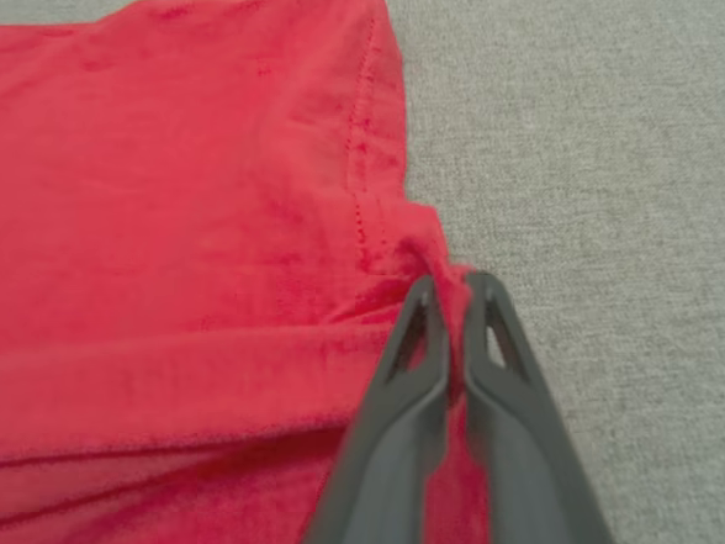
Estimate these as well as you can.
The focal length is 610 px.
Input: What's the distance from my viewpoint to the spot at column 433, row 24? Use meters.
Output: Roughly 0.21 m from the viewpoint.
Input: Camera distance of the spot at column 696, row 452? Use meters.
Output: Approximately 0.12 m.
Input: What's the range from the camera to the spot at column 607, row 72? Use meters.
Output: Depth: 0.19 m.
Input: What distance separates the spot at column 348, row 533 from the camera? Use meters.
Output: About 0.06 m.
